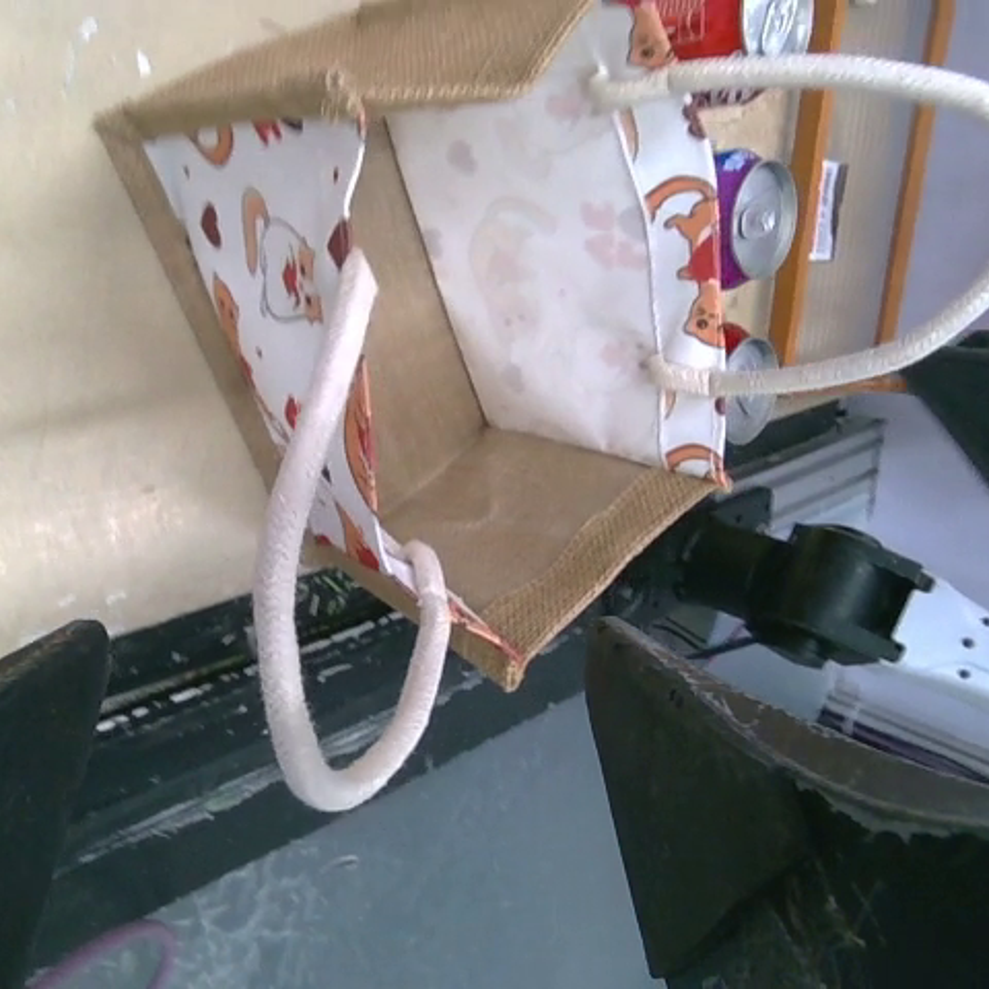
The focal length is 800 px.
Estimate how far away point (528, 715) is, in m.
0.535
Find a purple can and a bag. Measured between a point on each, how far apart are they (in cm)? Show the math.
Purple can: at (757, 190), depth ≈ 37.5 cm
Bag: at (499, 153), depth ≈ 33.4 cm
Offset across the image ≈ 12.8 cm
Depth offset = 37.5 - 33.4 = 4.1 cm
Total distance = sqrt(offset across the image^2 + depth offset^2) = sqrt(12.8^2 + 4.1^2) = 13.4 cm
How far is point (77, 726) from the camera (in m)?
0.133
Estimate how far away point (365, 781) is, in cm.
19.8
